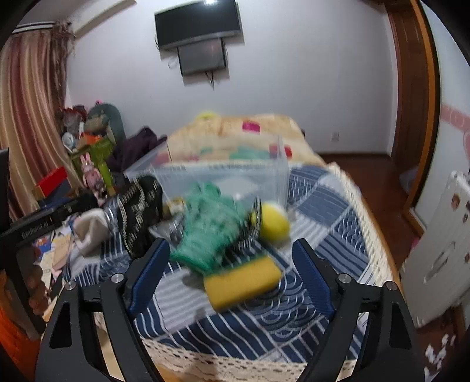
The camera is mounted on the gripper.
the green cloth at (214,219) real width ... 6 cm
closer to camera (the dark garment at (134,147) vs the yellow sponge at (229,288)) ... The yellow sponge
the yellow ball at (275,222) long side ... 5 cm
